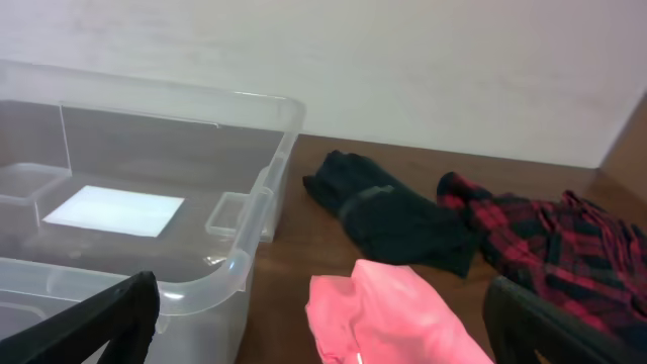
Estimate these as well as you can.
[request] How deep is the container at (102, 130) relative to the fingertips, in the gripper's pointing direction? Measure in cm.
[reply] 30.3 centimetres.
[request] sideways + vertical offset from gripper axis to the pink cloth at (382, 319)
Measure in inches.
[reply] Right by 1.8 inches and down by 4.9 inches.
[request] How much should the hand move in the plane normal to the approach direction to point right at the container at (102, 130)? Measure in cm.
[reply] Left by 26.2 centimetres and down by 3.6 centimetres.
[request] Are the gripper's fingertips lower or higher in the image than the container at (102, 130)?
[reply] Lower.
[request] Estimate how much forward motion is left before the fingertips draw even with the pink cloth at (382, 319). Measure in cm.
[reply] 10.9 centimetres.
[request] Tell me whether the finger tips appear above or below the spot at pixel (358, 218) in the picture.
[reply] Below.
